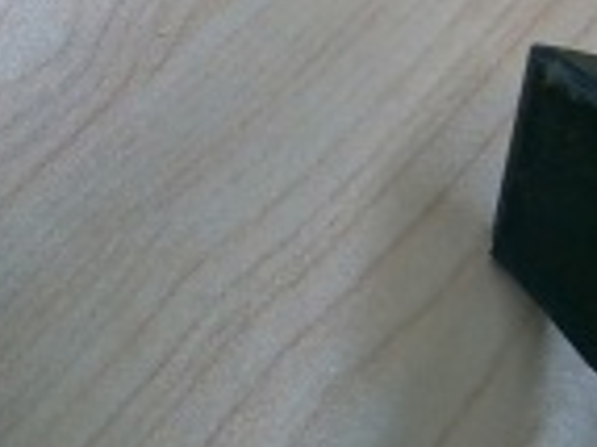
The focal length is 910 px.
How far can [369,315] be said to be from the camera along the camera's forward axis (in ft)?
0.34

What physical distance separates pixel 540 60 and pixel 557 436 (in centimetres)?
4.0

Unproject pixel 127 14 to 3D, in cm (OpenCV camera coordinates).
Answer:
(-2.1, -2.6, 10.9)

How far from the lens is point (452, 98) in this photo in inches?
4.53

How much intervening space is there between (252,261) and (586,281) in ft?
0.11

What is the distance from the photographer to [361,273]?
0.10 meters

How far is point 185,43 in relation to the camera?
0.11 metres

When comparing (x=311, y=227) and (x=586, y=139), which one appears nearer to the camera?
(x=586, y=139)

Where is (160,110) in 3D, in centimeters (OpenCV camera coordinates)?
(-1.6, -1.3, 10.6)

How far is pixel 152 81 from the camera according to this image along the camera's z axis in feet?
0.35

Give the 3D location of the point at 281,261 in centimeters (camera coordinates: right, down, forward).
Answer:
(-0.2, 0.4, 10.4)

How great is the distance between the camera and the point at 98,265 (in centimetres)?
9.9

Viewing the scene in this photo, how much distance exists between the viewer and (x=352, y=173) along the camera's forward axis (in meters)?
0.11

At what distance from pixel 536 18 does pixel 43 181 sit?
0.07 m

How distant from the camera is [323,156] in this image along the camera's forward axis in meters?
0.11

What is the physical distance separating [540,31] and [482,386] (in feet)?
0.15

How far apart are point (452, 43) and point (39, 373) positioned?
64 mm

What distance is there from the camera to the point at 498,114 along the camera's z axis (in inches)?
4.56
